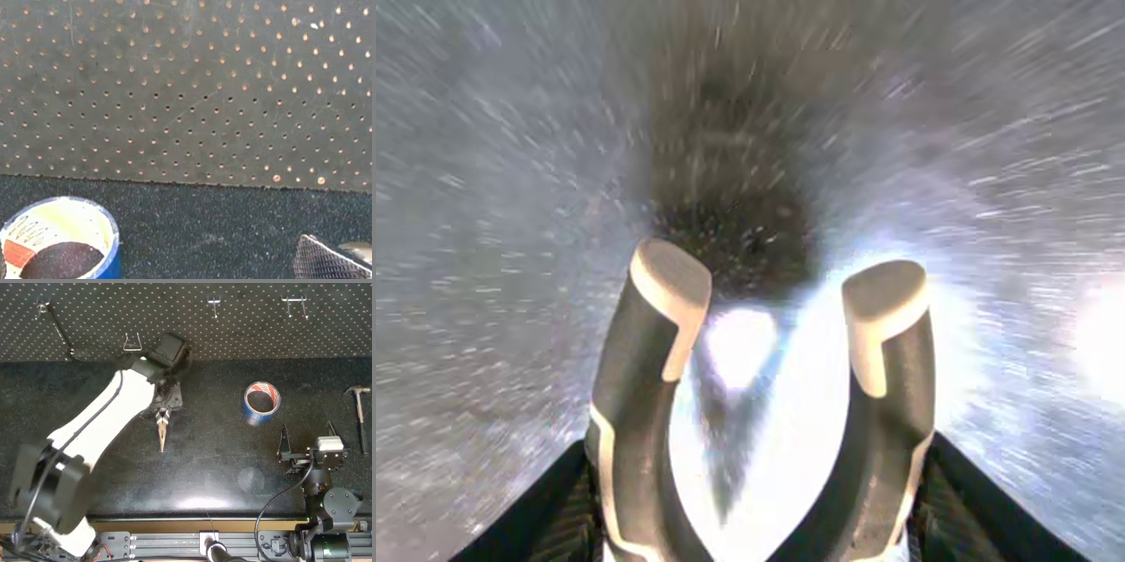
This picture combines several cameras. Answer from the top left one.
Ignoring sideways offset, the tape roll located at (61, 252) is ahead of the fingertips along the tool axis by 5.1 in.
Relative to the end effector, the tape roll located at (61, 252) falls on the left.
